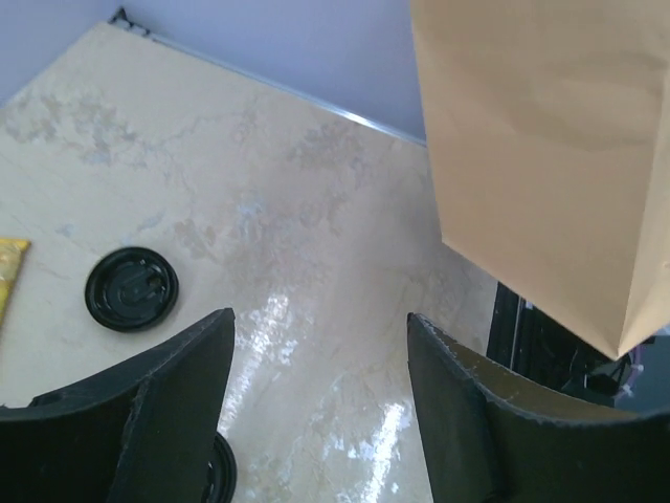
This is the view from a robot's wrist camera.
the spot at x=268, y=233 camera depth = 0.52 m
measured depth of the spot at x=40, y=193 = 0.49 m
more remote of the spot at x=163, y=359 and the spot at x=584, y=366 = the spot at x=584, y=366
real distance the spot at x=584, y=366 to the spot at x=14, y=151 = 0.75 m
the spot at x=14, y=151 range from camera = 0.51 m
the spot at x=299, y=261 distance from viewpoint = 0.51 m
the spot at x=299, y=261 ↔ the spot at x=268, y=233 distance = 0.06 m
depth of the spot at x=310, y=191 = 0.56 m
